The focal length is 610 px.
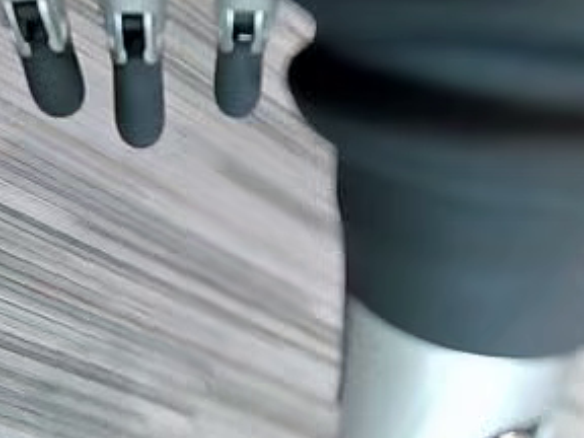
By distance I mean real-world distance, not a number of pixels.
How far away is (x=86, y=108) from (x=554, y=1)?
0.55 metres

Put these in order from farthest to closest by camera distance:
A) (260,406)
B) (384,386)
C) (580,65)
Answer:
1. (260,406)
2. (384,386)
3. (580,65)

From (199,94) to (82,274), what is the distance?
22.4cm

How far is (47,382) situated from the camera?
50.7 centimetres

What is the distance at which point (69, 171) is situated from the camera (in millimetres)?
537

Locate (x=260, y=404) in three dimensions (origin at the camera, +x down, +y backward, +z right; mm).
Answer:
(193, -636, -33)

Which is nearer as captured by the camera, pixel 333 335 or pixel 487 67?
pixel 487 67

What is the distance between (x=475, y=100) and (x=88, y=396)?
21.17 inches

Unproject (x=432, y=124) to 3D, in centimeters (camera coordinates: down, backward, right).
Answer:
(-0.9, -5.8, 1.2)

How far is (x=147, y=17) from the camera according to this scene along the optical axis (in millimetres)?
144

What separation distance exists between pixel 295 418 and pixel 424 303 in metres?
0.63

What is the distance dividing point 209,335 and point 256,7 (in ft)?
1.63

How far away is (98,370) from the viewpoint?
1.759 ft

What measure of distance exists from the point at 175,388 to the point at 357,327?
54.1 centimetres

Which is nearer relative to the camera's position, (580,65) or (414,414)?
(580,65)

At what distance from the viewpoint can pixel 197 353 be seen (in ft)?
1.97

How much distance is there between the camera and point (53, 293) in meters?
0.52

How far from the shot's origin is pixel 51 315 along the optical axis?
1.688ft

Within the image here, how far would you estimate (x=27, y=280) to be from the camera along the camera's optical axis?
0.50 metres

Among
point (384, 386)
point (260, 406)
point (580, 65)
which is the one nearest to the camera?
point (580, 65)

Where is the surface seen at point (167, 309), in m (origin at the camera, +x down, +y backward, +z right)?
(0.087, -0.583, -0.121)

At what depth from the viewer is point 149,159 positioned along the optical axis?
23.13 inches
